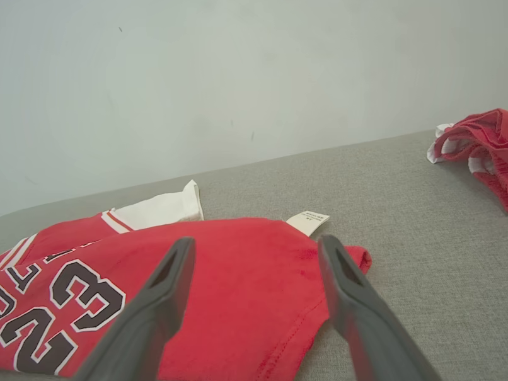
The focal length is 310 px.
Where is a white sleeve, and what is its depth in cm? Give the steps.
Location: (173, 208)
Endpoints: (113, 215), (199, 199)
Apparent size = √((199 - 113)² + (215 - 199)²) = 87 px
Actual size ≈ 11.6 cm
Distance = focal length · actual size / apparent size = 310 · 11.6 / 87 = 41.3 cm
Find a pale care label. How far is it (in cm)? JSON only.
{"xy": [307, 220], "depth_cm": 27.9}
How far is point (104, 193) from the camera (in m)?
0.526
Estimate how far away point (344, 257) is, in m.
0.097
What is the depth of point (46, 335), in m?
0.236
